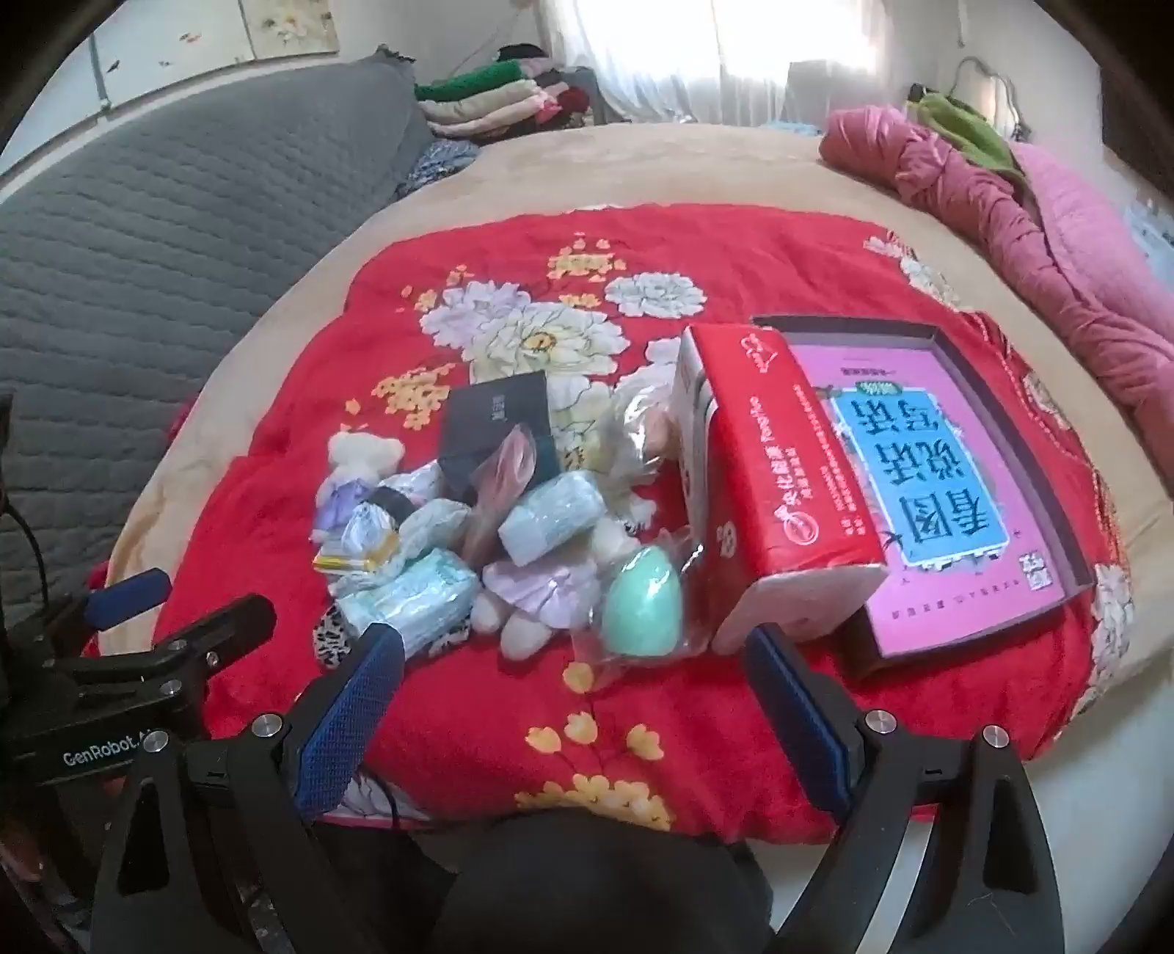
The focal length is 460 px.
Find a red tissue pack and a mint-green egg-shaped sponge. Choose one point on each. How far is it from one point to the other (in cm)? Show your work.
Red tissue pack: pixel (780, 518), depth ≈ 18.0 cm
Mint-green egg-shaped sponge: pixel (642, 621), depth ≈ 20.9 cm
Offset in the image plane ≈ 7.4 cm
Depth offset = 20.9 − 18.0 = 2.9 cm
Total distance = √(offset in the image plane² + depth offset²) = √(7.4² + 2.9²) = 7.9 cm
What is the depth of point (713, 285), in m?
0.455
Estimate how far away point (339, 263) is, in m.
0.725
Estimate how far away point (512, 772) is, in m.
0.203
